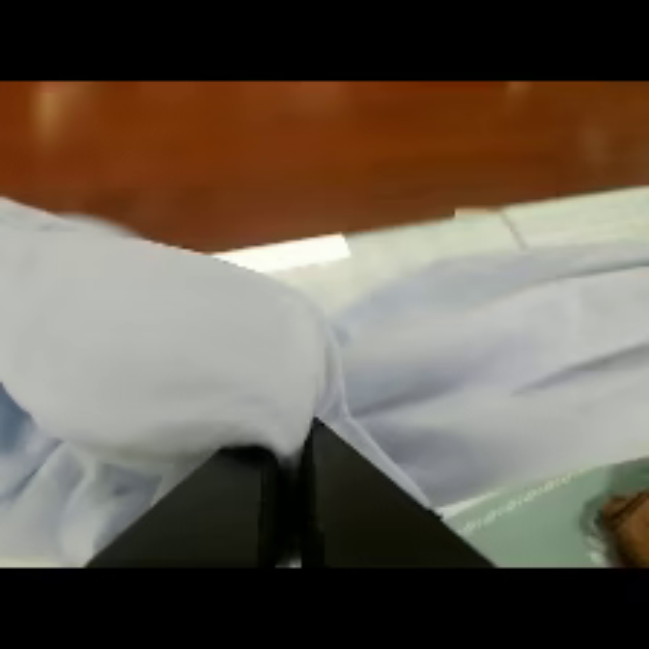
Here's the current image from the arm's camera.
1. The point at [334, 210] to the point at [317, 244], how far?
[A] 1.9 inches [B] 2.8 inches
B
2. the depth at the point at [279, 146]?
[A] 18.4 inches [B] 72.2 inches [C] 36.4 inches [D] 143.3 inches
C
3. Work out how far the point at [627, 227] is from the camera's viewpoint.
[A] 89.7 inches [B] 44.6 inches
B
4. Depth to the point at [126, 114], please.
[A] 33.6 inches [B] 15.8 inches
A
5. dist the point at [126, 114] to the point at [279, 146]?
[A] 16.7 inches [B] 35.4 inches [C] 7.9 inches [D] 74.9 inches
C
